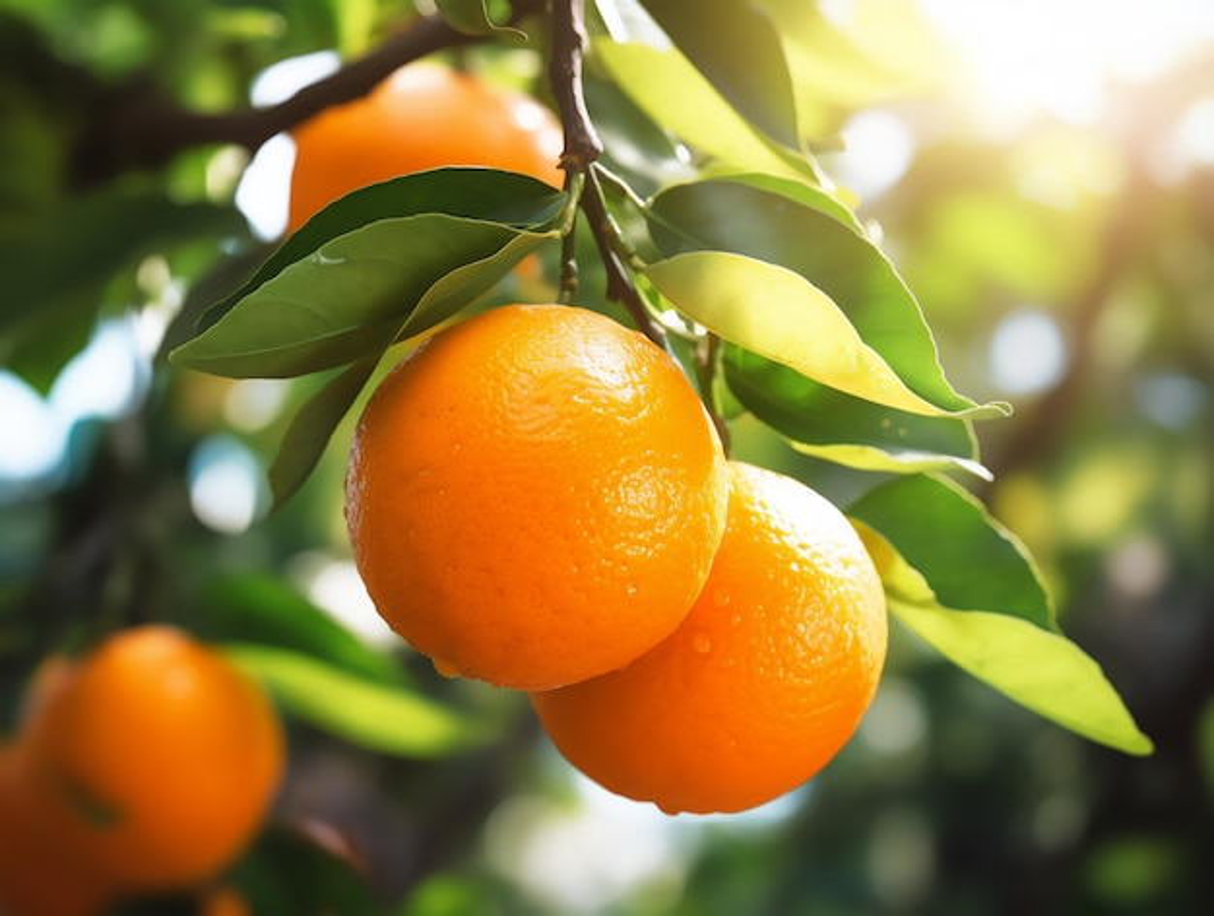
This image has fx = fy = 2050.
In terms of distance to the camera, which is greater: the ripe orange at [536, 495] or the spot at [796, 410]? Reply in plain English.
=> The spot at [796, 410] is more distant.
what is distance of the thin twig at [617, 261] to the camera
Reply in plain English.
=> The thin twig at [617, 261] sits about 428 mm away.
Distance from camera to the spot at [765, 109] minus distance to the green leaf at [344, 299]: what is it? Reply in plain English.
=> I'd say 70 mm.
